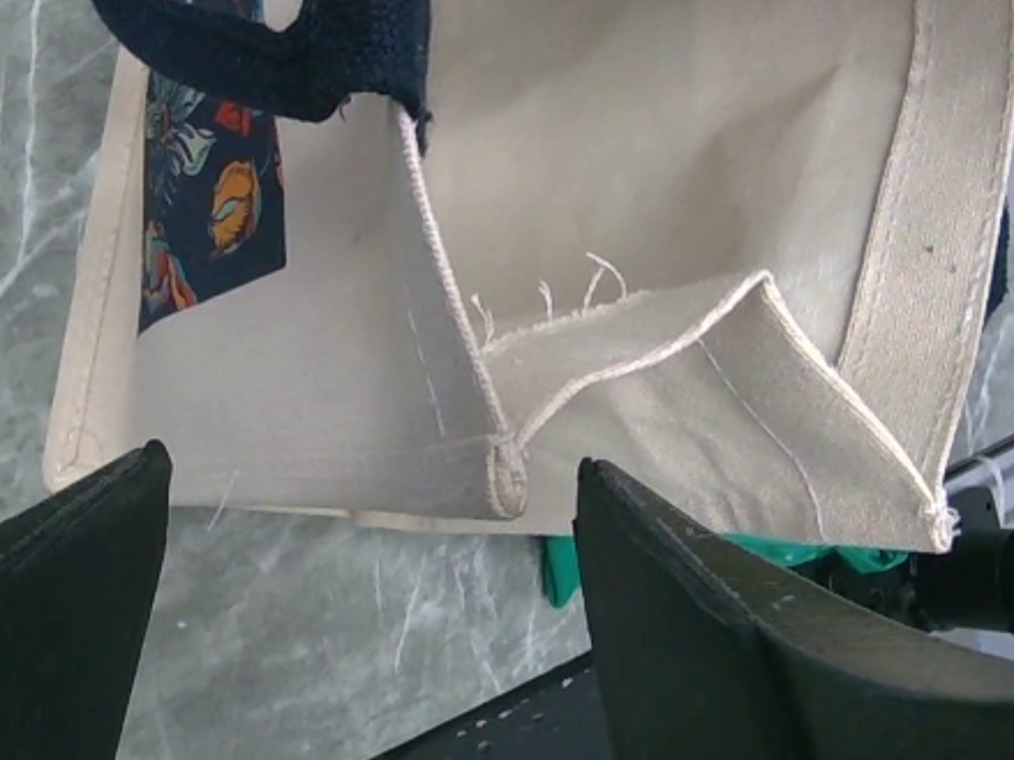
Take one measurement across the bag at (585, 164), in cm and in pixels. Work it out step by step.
Physical size ≈ 30.2 cm
Edges: (102, 141), (1004, 185)
Size in the image = √((1004 - 102)² + (185 - 141)²) = 903 px
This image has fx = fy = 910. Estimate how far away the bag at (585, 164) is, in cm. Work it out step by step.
Distance from the camera = focal length · physical size / size in the image = 910 · 30.2 / 903 = 30.4 cm
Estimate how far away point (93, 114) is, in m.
0.356
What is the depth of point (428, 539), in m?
0.410
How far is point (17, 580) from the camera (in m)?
0.094
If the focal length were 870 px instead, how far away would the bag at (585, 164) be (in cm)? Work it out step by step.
Distance from the camera = focal length · physical size / size in the image = 870 · 30.2 / 903 = 29.1 cm
